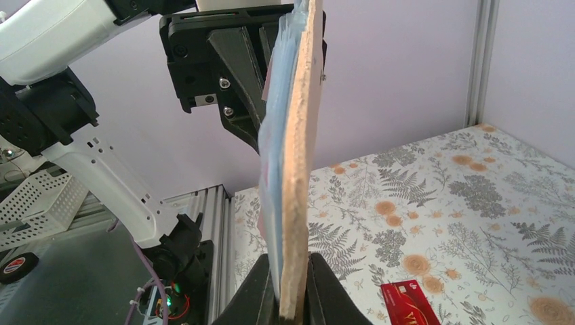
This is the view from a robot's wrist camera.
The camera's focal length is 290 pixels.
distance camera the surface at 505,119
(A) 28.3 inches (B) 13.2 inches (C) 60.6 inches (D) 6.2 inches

A

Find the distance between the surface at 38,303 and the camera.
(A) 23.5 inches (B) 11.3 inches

A

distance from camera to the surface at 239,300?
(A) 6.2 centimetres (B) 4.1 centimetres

A

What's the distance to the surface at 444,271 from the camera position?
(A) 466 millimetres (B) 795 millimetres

A

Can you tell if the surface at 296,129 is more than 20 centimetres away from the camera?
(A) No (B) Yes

A

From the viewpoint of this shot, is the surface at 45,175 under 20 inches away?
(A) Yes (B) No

B

